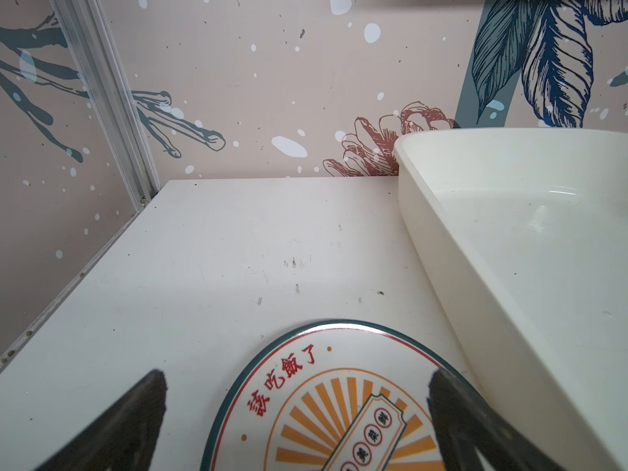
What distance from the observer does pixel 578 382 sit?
11.2 centimetres

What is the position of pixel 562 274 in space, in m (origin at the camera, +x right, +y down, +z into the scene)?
(0.246, 0.036, 0.283)

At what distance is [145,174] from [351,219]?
0.37 meters

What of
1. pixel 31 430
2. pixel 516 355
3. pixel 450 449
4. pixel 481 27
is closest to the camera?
pixel 450 449

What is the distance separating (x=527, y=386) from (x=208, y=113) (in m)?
0.48

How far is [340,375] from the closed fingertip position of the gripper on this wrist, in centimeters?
12.3

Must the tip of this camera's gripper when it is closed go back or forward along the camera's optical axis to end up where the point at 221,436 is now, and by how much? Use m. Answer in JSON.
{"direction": "forward", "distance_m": 0.072}

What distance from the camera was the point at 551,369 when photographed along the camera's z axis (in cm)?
11.8

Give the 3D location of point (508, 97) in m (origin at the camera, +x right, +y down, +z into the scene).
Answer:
(0.311, -0.209, 0.445)

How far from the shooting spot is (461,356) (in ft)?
0.73

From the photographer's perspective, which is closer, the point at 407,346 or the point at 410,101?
the point at 407,346

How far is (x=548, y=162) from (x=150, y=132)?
0.62 m

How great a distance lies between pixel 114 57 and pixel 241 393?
468 millimetres

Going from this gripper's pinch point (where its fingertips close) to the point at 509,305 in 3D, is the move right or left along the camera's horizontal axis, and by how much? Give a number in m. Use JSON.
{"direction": "right", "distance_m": 0.105}

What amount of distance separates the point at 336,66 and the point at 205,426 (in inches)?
17.45

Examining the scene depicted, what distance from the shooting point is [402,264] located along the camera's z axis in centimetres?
30.2

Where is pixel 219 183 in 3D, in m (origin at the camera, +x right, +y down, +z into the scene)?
(-0.168, -0.087, 0.456)

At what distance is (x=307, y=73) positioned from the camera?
1.333ft

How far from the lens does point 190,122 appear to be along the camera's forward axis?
43.1 centimetres

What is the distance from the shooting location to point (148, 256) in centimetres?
30.8

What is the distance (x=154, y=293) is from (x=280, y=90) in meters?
0.33

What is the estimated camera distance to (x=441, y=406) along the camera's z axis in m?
0.09

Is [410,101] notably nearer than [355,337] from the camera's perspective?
No

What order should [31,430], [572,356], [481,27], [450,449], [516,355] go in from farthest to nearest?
[481,27]
[572,356]
[31,430]
[516,355]
[450,449]

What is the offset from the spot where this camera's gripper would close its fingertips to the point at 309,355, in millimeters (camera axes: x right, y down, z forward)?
(2, 39, 113)

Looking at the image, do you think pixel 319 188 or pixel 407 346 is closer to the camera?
pixel 407 346

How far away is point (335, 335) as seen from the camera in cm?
21.8
